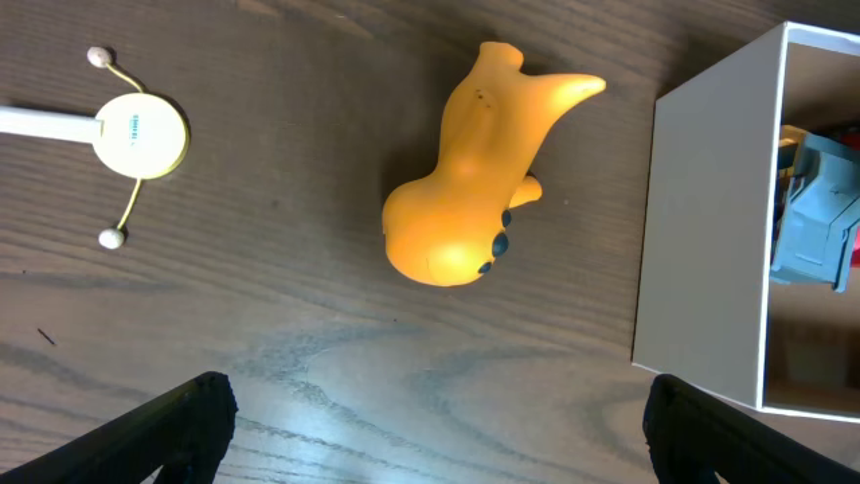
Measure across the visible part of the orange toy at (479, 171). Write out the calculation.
True span ≈ 12.8 cm
Endpoints: (414, 279), (537, 77)
Apparent span = sqrt((537 - 414)^2 + (279 - 77)^2) = 237 px
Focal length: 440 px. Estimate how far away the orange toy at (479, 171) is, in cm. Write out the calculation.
Depth = focal length * true span / apparent span = 440 * 12.8 / 237 = 23.8 cm
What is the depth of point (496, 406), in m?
0.280
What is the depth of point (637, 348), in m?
0.291
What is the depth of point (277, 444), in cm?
26.2
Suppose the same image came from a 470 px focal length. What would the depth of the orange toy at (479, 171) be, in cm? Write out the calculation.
Depth = focal length * true span / apparent span = 470 * 12.8 / 237 = 25.4 cm
